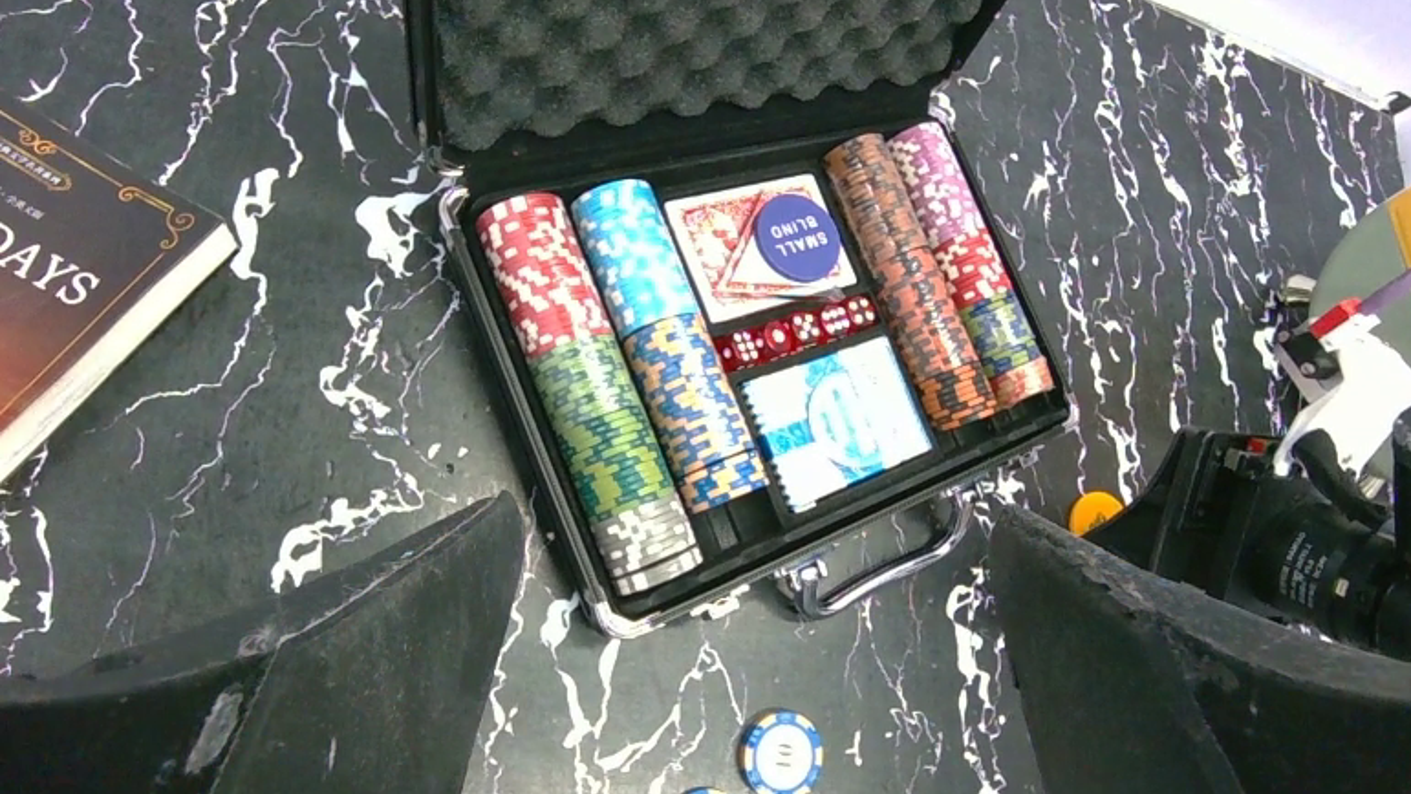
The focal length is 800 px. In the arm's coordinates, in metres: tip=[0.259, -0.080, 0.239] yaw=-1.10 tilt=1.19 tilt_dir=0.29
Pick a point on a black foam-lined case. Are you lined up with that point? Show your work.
Black foam-lined case: at (687, 83)
Spot straight below the gripper: (542, 589)
Error right in the picture: about 0.040 m
Error up in the picture: about 0.230 m
Picture right, in the arm's axes = (cos(yaw), sin(yaw)) = (cos(-1.10), sin(-1.10)) = (0.454, -0.891)
Picture up, in the arm's axes = (-sin(yaw), cos(yaw)) = (0.891, 0.454)
Move = error right * picture right + error up * picture up = 0.040 * (0.454, -0.891) + 0.230 * (0.891, 0.454) = (0.223, 0.069) m
Target = tip + move = (0.259, -0.080) + (0.223, 0.069) = (0.482, -0.011) m
Length of the move = sqrt(0.223^2 + 0.069^2) = 0.233 m
Lined up (within 0.02 m)? 0.233 >= 0.02, so no
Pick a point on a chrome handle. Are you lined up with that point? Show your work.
Chrome handle: at (800, 582)
Spot straight below the gripper: (542, 589)
Error right in the picture: about 0.111 m
Error up in the picture: about 0.004 m
Picture right, in the arm's axes = (cos(yaw), sin(yaw)) = (cos(-1.10), sin(-1.10)) = (0.454, -0.891)
Picture up, in the arm's axes = (-sin(yaw), cos(yaw)) = (0.891, 0.454)
Move = error right * picture right + error up * picture up = 0.111 * (0.454, -0.891) + 0.004 * (0.891, 0.454) = (0.054, -0.097) m
Target = tip + move = (0.259, -0.080) + (0.054, -0.097) = (0.313, -0.177) m
Length of the move = sqrt(0.054^2 + (-0.097)^2) = 0.111 m
Lined up (within 0.02 m)? 0.111 >= 0.02, so no
